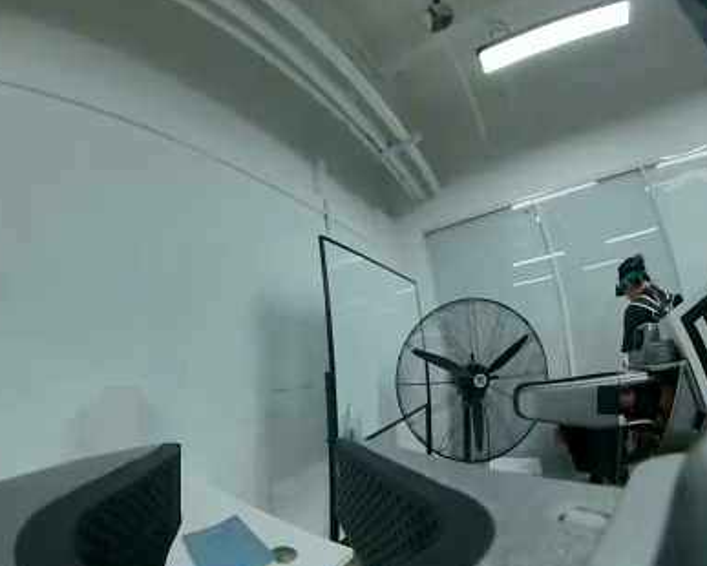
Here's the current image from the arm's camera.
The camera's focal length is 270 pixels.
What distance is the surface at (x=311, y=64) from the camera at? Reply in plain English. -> About 1.39 metres from the camera.
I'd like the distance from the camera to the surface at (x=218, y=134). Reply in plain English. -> Close to 1.29 metres.
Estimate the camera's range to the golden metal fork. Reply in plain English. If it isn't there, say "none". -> none
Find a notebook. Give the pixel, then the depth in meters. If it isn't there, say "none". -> (x=227, y=552), 0.40 metres
